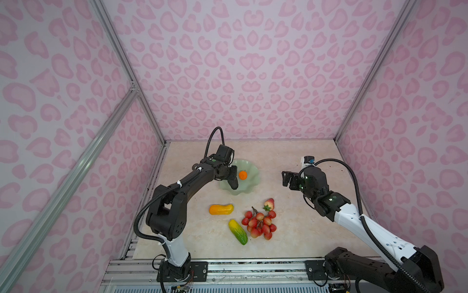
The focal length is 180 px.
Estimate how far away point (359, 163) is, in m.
1.067
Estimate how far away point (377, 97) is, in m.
0.922
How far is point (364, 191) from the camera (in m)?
1.027
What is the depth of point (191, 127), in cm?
118.8
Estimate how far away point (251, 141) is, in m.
1.231
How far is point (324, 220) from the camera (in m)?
0.885
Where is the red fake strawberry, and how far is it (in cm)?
(269, 204), 88.8 cm
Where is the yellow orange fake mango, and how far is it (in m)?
(227, 209), 0.888 m
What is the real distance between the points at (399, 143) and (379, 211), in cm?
35.5
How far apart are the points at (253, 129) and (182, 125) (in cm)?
46.3
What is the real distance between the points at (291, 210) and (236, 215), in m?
0.281
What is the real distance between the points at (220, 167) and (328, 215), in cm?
39.2
